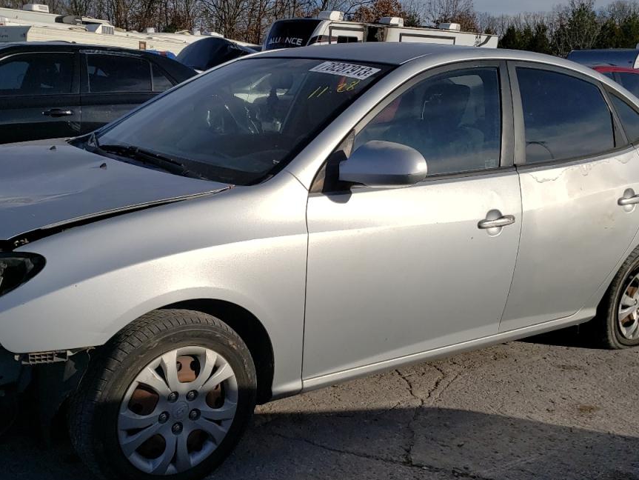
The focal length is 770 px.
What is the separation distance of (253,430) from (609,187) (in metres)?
2.30

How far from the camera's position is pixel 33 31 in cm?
1392

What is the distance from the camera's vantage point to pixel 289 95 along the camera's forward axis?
370 centimetres

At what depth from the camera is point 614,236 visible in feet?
14.1

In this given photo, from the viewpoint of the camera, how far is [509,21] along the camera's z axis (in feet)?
169

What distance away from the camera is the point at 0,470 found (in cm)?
302

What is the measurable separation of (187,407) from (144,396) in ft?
0.60

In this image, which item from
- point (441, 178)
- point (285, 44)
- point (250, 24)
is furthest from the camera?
point (250, 24)

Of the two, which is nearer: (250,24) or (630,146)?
(630,146)

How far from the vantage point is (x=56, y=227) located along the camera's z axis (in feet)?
8.79

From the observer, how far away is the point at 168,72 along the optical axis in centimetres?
800

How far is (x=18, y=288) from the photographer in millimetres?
2504

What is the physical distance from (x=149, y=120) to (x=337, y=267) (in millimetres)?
1484

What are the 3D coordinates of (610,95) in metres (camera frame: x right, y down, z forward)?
(1.65, -0.82, 4.52)

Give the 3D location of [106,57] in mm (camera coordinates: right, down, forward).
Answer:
(-2138, -1828, 7640)

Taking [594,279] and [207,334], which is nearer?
[207,334]

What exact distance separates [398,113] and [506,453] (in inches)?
63.3

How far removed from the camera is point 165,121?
12.9 ft

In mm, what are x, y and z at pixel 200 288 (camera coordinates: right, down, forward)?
(-439, 178, 2791)

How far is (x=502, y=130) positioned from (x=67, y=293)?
2.32 metres

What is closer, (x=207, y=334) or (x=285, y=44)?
(x=207, y=334)

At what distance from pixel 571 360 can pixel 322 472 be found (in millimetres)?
2101

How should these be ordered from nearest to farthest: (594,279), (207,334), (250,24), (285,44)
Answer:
(207,334), (594,279), (285,44), (250,24)
